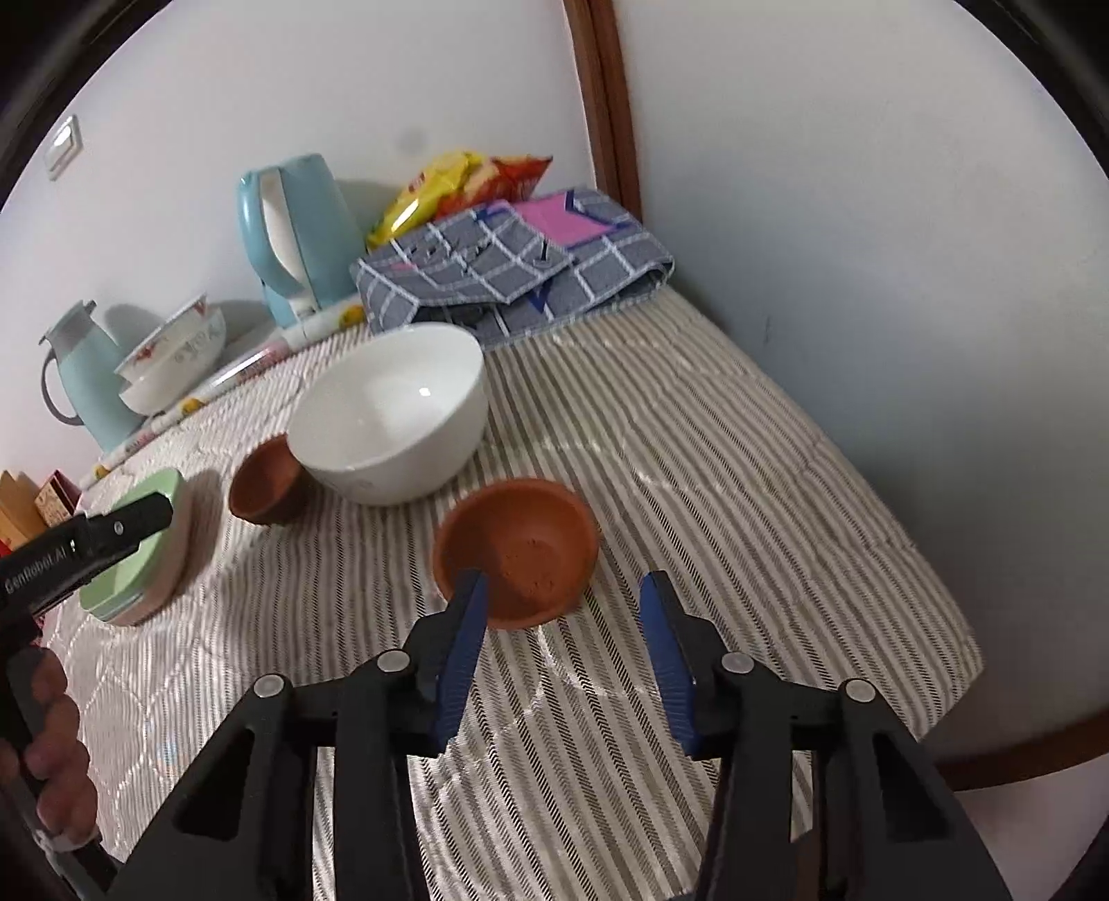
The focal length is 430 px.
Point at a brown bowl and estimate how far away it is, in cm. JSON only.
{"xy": [529, 533], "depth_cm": 19.8}
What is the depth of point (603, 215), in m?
0.358
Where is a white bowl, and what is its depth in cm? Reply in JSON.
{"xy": [387, 427], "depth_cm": 25.8}
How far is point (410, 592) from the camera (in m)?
0.201
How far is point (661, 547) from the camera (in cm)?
20.1
